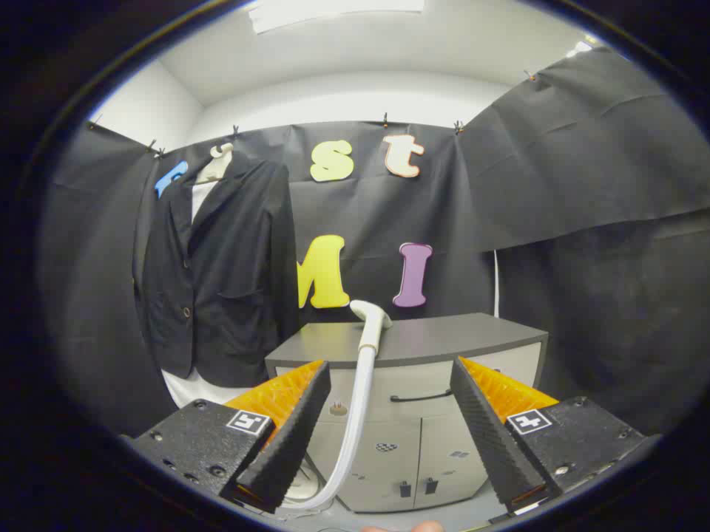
the dark jacket located at (221, 273) ↔ the low grey cabinet located at (417, 347) distance:
0.441 m
measured distance point (409, 311) to point (388, 332):
0.485 m
distant one of point (467, 184), the low grey cabinet located at (417, 347):
Point (467, 184)
lens-to-dark jacket located at (221, 273) distance:
0.461 m
camera-to-point (530, 177) distance:
0.576 m
